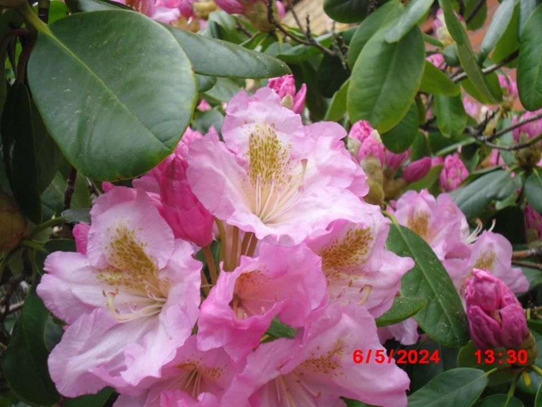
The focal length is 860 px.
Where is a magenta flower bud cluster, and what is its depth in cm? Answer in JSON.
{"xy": [494, 312], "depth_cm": 38.0}
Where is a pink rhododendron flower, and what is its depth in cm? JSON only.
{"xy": [120, 297], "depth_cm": 31.9}
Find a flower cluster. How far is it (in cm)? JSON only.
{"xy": [453, 249], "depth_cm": 46.2}
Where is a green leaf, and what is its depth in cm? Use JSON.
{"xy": [107, 96], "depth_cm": 28.5}
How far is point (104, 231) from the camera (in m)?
0.311
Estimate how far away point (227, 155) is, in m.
0.318
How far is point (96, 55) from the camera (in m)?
0.299
